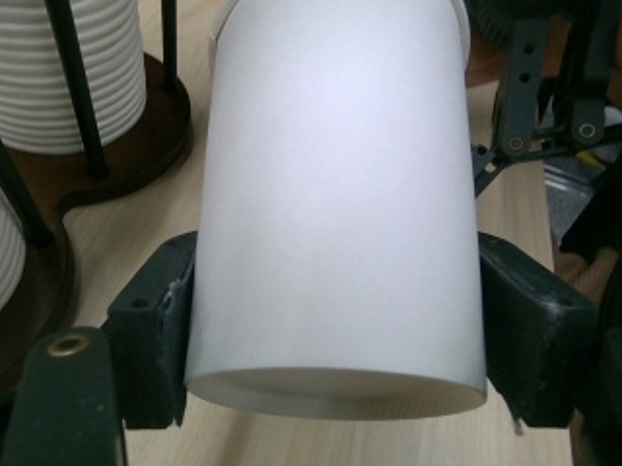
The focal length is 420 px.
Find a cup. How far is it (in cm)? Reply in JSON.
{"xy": [337, 216], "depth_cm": 6.5}
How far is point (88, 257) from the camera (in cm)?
17.1
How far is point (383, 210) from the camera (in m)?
0.07
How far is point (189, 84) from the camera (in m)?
0.24
